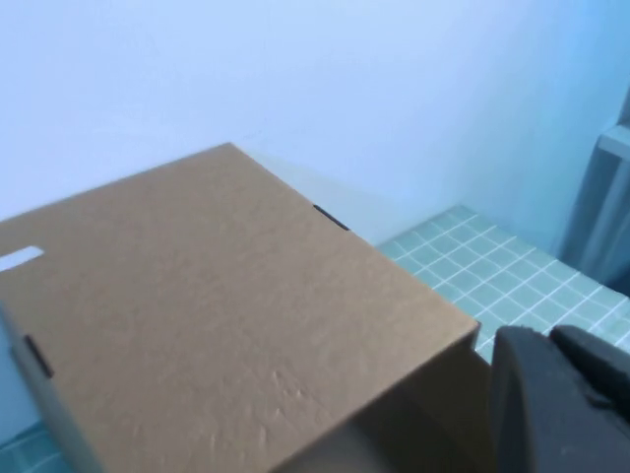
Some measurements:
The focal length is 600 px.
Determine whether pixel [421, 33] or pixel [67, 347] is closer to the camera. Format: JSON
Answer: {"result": "pixel [67, 347]"}
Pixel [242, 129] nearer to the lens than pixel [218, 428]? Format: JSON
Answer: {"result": false}
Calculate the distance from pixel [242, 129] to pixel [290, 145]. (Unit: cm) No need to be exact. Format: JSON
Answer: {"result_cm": 7}
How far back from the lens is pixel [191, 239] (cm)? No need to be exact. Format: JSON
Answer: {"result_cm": 47}
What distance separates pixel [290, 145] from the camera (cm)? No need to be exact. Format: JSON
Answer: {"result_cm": 63}
